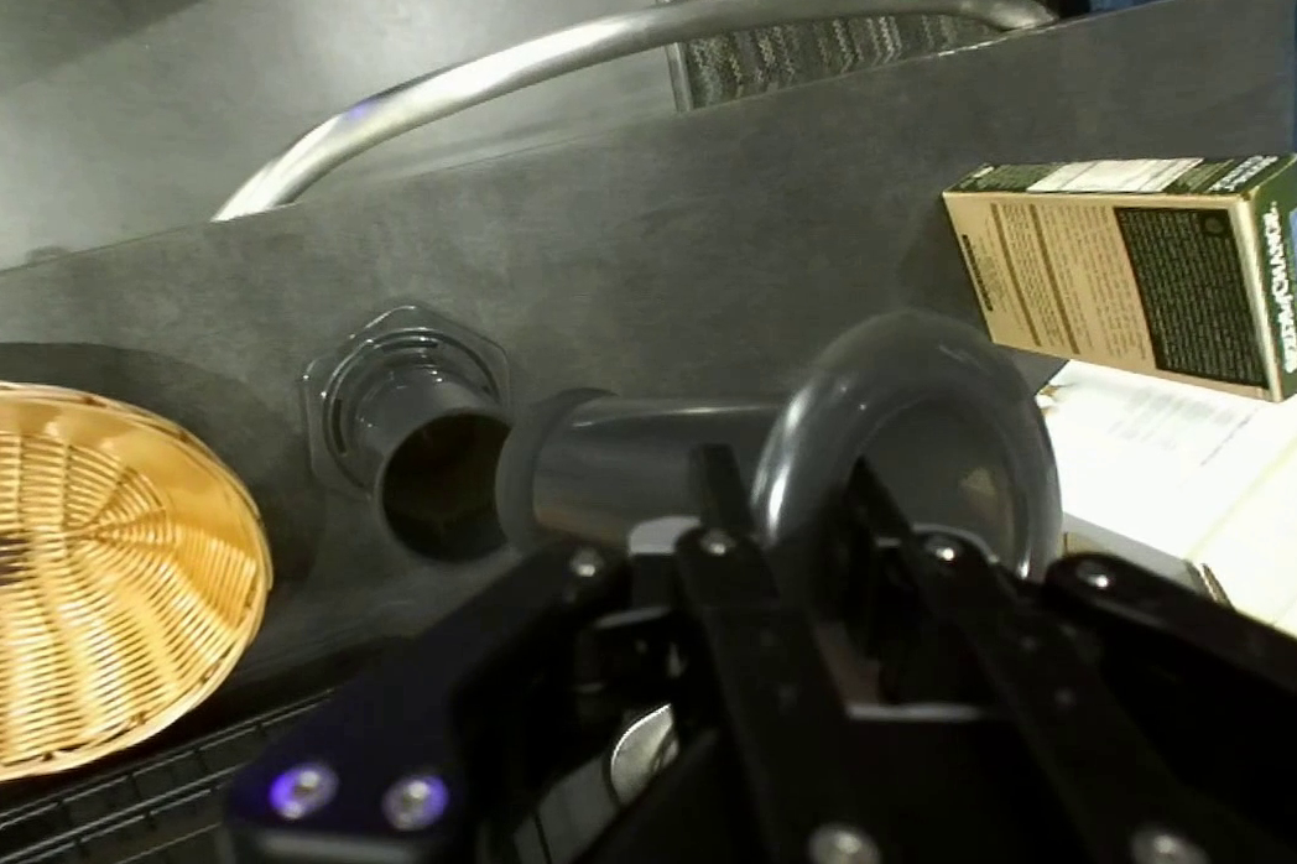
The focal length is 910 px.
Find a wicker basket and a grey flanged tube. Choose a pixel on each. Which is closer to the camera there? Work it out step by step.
Wicker basket: pixel (139, 591), depth ≈ 40.0 cm
Grey flanged tube: pixel (652, 448), depth ≈ 21.4 cm
Depths: 21.4 < 40.0
Answer: grey flanged tube
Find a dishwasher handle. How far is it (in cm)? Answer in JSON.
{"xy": [524, 74], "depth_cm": 50.5}
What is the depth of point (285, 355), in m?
0.406
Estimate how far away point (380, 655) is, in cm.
45.7
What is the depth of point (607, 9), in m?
1.235
